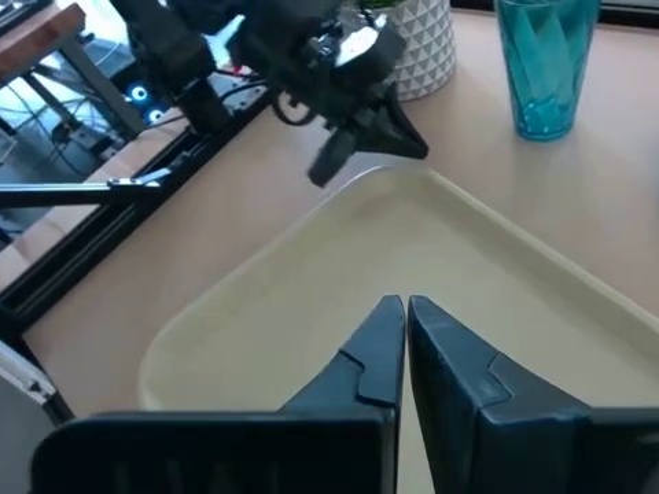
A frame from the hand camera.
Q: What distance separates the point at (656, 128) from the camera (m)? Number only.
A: 0.419
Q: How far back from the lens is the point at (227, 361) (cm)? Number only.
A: 43.1
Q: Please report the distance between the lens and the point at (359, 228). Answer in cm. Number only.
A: 47.0
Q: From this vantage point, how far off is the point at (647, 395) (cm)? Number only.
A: 29.4
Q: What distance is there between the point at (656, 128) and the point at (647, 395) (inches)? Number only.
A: 10.9
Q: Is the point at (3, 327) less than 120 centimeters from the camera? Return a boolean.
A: True
